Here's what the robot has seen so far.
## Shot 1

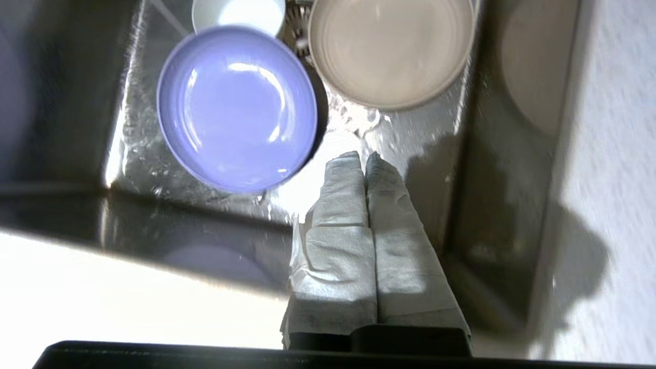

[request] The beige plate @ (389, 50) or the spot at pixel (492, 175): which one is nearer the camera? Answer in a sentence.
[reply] The closer one is the spot at pixel (492, 175).
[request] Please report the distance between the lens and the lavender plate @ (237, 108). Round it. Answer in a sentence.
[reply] That's 0.40 meters.
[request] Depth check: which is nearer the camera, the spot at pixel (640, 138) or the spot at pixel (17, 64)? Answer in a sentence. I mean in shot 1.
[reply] The spot at pixel (640, 138) is nearer the lens.
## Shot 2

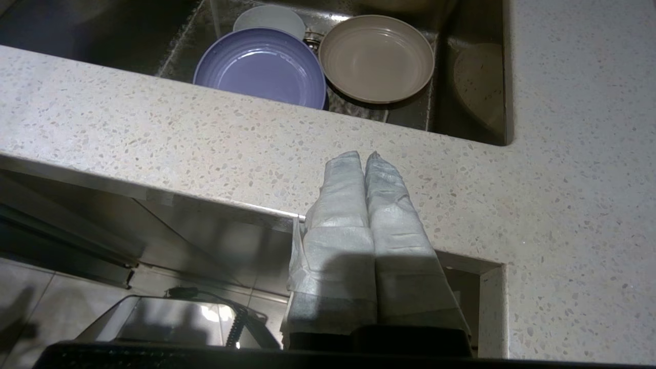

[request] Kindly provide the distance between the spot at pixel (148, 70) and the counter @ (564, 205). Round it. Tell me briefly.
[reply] Estimated: 0.59 meters.
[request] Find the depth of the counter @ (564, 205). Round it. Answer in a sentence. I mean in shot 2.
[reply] The counter @ (564, 205) sits about 0.25 meters away.
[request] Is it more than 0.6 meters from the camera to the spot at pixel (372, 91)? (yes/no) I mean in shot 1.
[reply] No
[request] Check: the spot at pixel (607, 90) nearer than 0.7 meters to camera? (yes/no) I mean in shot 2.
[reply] Yes
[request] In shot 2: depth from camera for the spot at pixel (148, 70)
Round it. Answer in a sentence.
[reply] I'd estimate 0.54 meters.
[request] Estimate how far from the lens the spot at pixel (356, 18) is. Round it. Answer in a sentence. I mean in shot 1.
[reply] Its depth is about 0.42 meters.
